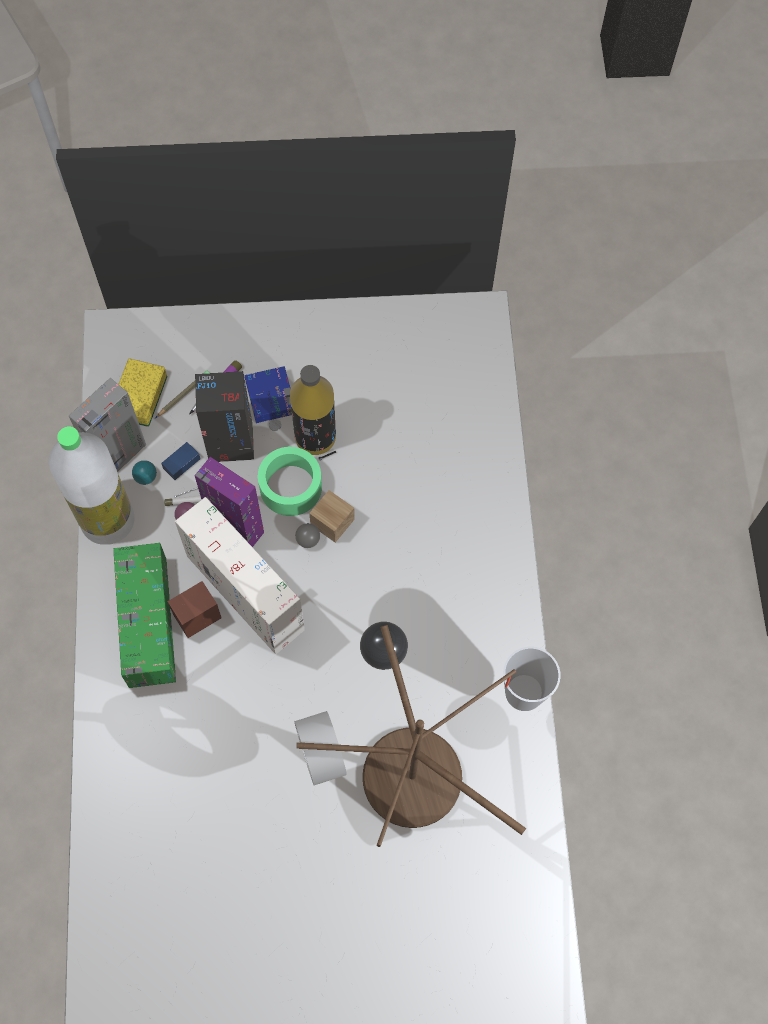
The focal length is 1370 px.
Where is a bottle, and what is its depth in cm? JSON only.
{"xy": [91, 486], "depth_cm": 198.9}
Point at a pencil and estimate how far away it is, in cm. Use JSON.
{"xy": [178, 397], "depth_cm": 228.6}
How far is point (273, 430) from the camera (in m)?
2.273
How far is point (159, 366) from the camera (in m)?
2.280
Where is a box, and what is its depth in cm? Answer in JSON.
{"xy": [231, 498], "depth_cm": 202.3}
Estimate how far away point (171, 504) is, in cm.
221.4
